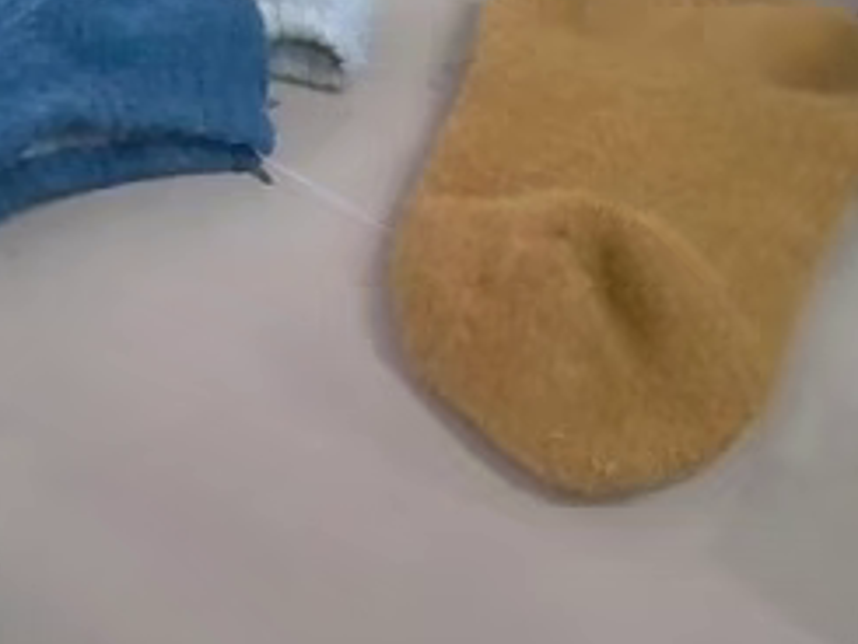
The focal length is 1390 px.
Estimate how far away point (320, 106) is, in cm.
26.6
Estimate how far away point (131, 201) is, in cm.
23.7
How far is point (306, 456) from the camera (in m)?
0.204
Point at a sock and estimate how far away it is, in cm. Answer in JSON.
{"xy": [656, 148], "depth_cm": 26.5}
